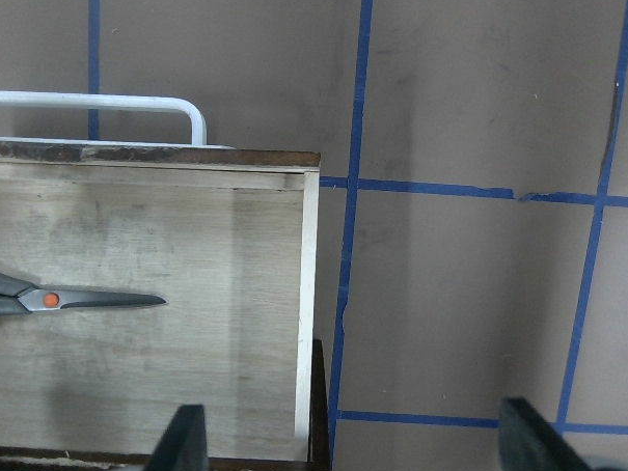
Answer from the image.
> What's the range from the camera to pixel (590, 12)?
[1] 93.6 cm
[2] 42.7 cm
[2] 42.7 cm
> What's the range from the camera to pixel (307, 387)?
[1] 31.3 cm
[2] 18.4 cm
[1] 31.3 cm
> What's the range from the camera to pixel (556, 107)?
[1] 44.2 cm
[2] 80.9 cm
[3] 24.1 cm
[1] 44.2 cm
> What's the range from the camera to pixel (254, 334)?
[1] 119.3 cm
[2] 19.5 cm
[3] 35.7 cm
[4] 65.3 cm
[3] 35.7 cm
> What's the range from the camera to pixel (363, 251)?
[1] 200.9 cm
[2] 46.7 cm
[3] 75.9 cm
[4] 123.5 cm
[2] 46.7 cm
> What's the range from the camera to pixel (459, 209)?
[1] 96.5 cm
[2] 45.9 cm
[2] 45.9 cm
